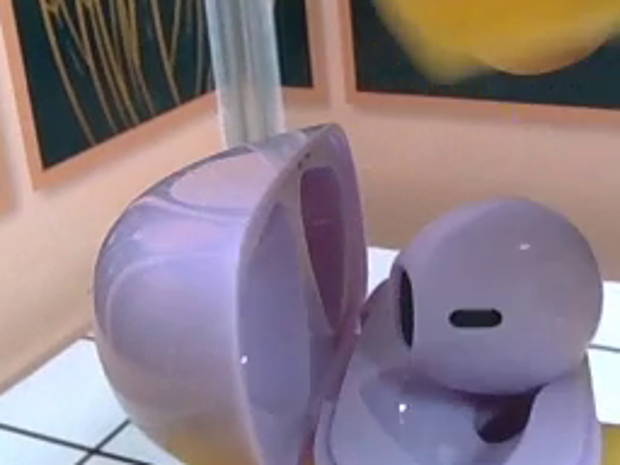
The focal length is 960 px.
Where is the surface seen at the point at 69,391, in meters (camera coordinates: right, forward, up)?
(-0.151, 0.653, -0.100)

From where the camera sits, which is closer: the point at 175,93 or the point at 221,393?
the point at 221,393

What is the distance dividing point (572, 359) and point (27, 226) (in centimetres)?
66.1

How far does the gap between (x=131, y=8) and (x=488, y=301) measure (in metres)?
0.724

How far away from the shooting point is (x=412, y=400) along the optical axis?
75mm

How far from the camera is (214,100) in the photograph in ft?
2.838

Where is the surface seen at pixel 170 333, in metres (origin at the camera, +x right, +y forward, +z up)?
(-0.010, 0.072, -0.007)

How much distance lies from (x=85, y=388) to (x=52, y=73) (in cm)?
21.9

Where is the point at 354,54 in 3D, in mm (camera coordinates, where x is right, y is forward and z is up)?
(39, 826, 154)

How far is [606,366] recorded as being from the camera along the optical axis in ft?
1.981

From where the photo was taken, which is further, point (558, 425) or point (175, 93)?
point (175, 93)

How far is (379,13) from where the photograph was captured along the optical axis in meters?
0.798

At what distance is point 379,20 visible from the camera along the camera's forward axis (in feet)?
2.625

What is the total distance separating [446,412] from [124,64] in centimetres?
71.7

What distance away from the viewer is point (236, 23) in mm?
845

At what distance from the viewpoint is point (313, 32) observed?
32.96 inches

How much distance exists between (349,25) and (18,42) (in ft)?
0.910

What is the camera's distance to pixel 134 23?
0.763 meters

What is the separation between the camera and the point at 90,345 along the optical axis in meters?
0.703

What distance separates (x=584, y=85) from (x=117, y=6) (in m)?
0.368
